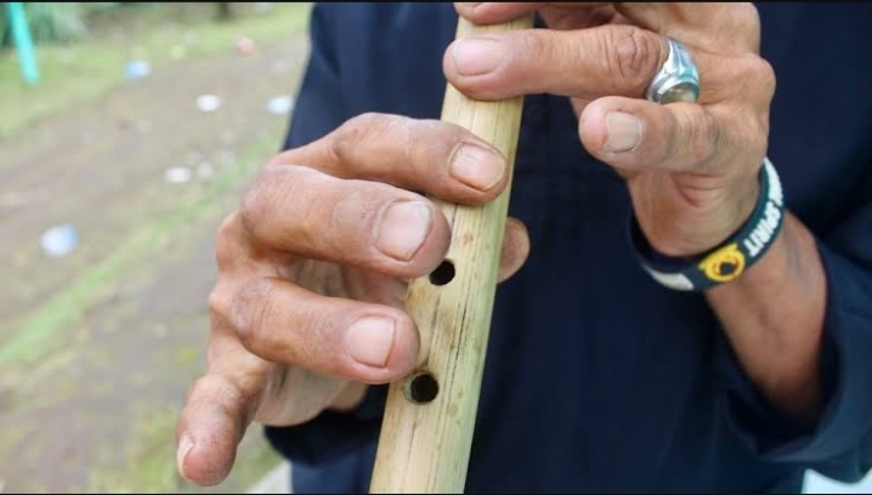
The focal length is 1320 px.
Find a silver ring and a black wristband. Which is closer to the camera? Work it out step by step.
Silver ring: pixel (675, 78), depth ≈ 35.8 cm
Black wristband: pixel (723, 252), depth ≈ 40.5 cm
Comparison: 35.8 < 40.5
Closer: silver ring
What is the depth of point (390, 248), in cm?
32.8
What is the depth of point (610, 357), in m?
0.51
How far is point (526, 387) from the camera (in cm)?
52.0
